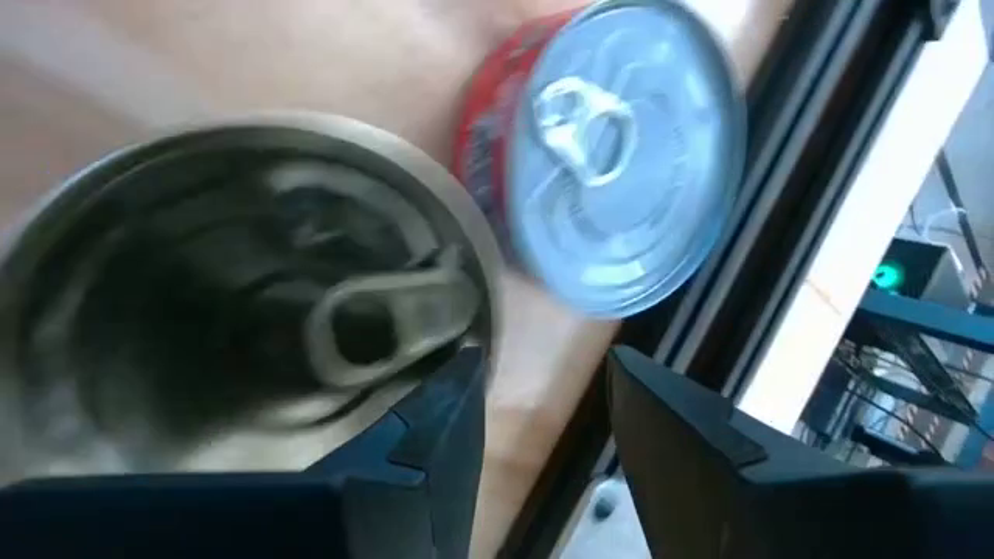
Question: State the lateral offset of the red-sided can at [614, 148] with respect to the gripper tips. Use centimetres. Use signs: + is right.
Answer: 1.7

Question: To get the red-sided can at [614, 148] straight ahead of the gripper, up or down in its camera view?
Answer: up

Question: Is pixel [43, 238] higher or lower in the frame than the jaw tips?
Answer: higher

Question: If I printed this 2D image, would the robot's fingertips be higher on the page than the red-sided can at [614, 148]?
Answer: no

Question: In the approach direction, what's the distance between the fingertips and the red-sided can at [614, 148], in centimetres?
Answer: 4.0

